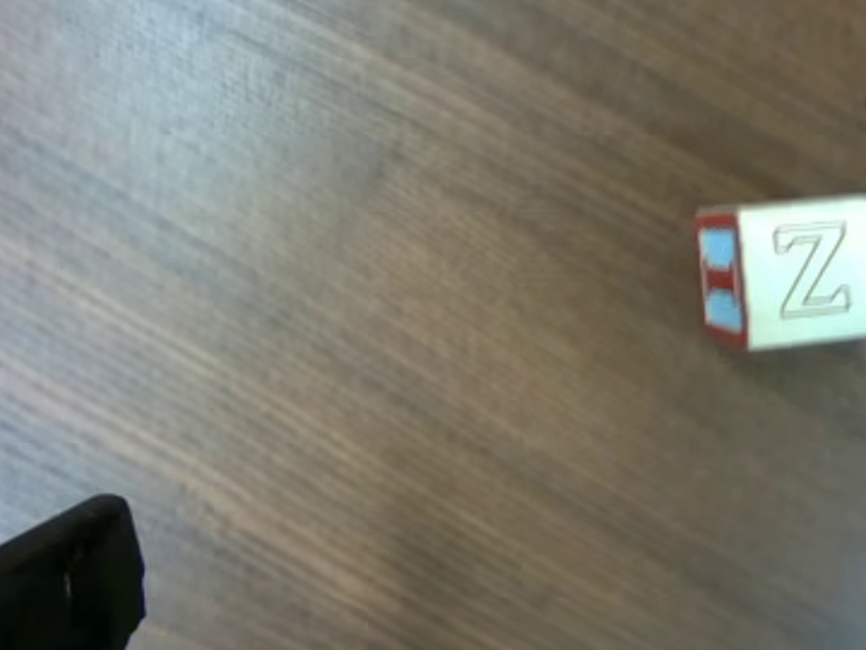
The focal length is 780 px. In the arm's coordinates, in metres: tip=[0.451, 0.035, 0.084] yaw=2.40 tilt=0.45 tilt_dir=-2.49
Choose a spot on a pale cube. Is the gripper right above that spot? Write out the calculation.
Pale cube: pixel (787, 251)
Going straight down, the gripper lands at: (487, 394)
Offset right in the image ≈ 0.061 m
Offset up in the image ≈ 0.036 m
Image right, in the arm's axes = (cos(yaw), sin(yaw)) = (cos(2.40), sin(2.40)) = (-0.737, 0.675)
Image up, in the arm's axes = (-sin(yaw), cos(yaw)) = (-0.675, -0.737)
Move = offset right × image right + offset up × image up = 0.061 × (-0.737, 0.675) + 0.036 × (-0.675, -0.737) = (-0.069, 0.015) m
Goal = tip + move = (0.451, 0.035) + (-0.069, 0.015) = (0.382, 0.050) m
Length of the move = √((-0.069)² + 0.015²) = 0.071 m
Lined up (within 0.02 m)? 0.071 ≥ 0.02, so no
